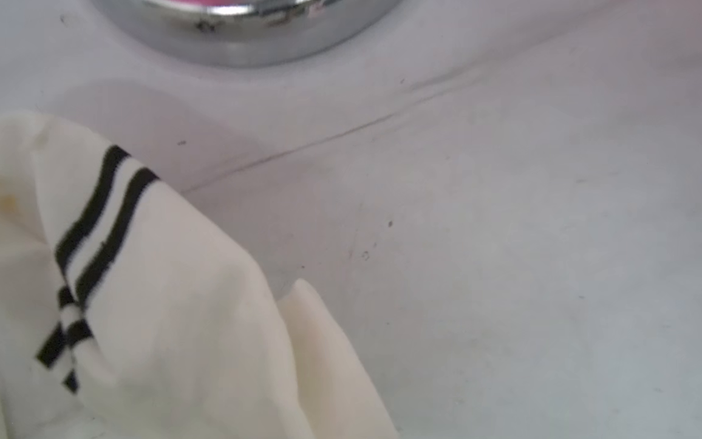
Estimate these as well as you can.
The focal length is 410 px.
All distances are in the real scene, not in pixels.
The straight-line distance between pixel (x=244, y=70) and pixel (x=384, y=121) is 4.8 centimetres.
Judging by eye, pixel (x=102, y=214) is 9.3 centimetres from the camera.
Judging by eye, pixel (x=601, y=387) is 12.7 centimetres from the camera.
